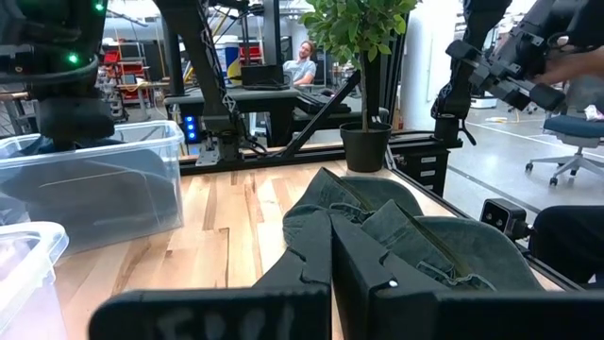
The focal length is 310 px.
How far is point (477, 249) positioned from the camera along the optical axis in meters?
0.370

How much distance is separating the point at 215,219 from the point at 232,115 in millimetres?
281

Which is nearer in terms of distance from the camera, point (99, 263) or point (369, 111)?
point (99, 263)

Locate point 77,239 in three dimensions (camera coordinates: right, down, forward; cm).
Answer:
(-33.9, 9.9, 45.2)

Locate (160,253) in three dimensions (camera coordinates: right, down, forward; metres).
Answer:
(-0.207, 0.116, 0.438)

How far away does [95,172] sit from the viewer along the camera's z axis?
0.433 meters

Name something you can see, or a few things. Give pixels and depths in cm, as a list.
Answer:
- green hats [415,236]: 36.2 cm

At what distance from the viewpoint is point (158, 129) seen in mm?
542

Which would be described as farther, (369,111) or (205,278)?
(369,111)

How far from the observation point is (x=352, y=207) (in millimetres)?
533

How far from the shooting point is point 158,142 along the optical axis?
1.479 feet

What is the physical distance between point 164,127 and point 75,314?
1.018 ft

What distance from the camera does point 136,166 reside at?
1.490 feet

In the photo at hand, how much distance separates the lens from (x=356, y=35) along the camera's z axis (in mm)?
630

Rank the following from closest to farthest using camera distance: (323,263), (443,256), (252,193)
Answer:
(323,263) < (443,256) < (252,193)

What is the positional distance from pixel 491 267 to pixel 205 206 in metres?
0.467

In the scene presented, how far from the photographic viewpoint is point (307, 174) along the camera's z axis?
72.1 cm

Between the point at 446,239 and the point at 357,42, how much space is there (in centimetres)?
44.6
